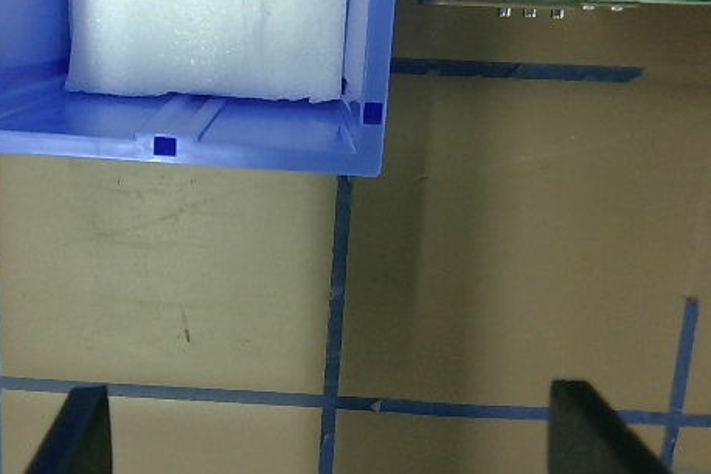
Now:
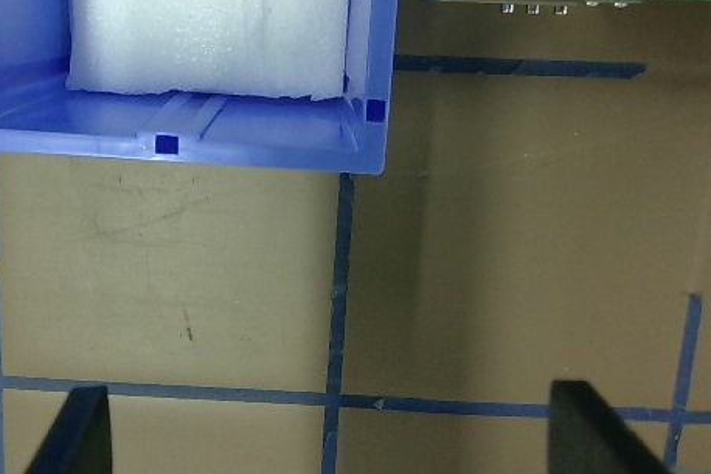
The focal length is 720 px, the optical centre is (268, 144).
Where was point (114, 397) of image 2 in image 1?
[113, 398]
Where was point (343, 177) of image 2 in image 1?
[341, 180]
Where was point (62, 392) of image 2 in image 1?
[61, 393]
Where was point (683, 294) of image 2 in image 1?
[680, 297]
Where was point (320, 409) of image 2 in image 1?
[317, 411]
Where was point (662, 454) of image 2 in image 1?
[660, 456]
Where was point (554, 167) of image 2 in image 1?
[552, 169]
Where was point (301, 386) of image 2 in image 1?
[299, 387]
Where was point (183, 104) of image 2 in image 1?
[182, 106]
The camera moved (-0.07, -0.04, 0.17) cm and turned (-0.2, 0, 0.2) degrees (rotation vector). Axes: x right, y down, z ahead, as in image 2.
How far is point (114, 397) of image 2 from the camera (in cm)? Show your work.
In image 1: (113, 398)
Lens distortion: small
Without the rotation = (113, 398) rotated by (0.2, 0, -0.2) degrees = (114, 396)
Disparity in y = 396 - 397 = -1 px, too small to triangulate
Depth by eye ~ 51.2 cm
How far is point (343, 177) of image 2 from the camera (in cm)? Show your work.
In image 1: (341, 180)
Lens distortion: small
Without the rotation = (341, 180) rotated by (0.2, 0, -0.2) degrees = (341, 177)
Disparity in x = 341 - 343 = -2 px, too small to triangulate
Depth by eye ~ 47.6 cm
